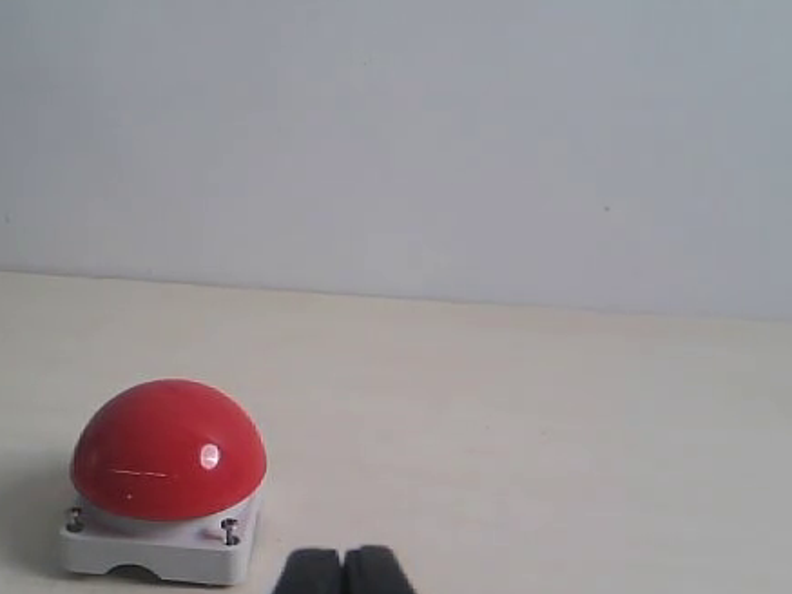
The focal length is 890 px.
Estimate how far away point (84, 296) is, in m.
0.703
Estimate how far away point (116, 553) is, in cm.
40.6
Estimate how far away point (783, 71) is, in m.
0.606
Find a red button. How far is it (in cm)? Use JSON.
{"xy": [173, 453], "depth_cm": 38.8}
